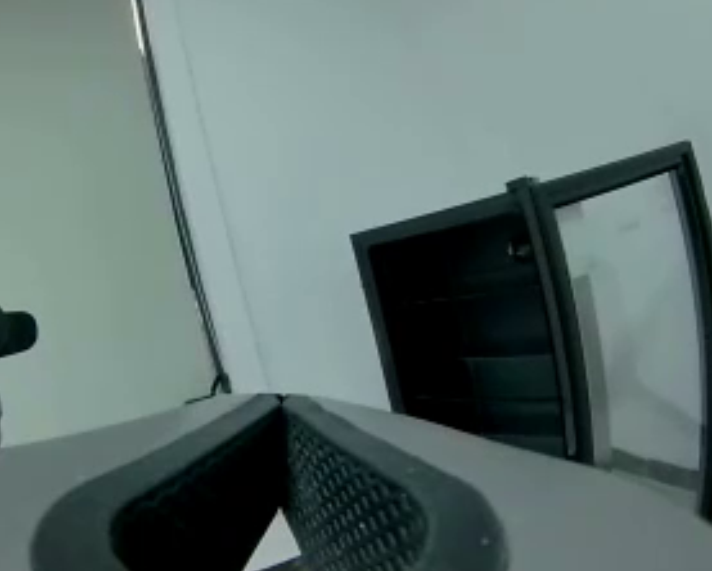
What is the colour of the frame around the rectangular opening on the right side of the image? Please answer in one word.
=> Black
How much depth separates pixel (x=263, y=78) from pixel (x=391, y=173)? Measure in centimetres. Roughly is fine. Tell me briefly.
=> by 20 cm
Estimate the distance from the camera to pixel (x=235, y=47). Measure in centimetres. Roughly is fine. Tell me briefly.
=> 107 cm from the camera.
Which has the lower depth value, the spot at (x=463, y=307) or pixel (x=389, y=14)? Tell me briefly.
=> The spot at (x=463, y=307) is the nearer one.
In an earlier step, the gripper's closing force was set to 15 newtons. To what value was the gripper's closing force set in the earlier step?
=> 15 newtons
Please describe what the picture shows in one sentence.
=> The picture shows a tilted view past dark, textured gripper fingers towards a pale wall with a dark-framed rectangular opening, part of which is dark inside and part of which looks pale.
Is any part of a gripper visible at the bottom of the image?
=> Yes, part of a gripper is visible at the bottom of the image.
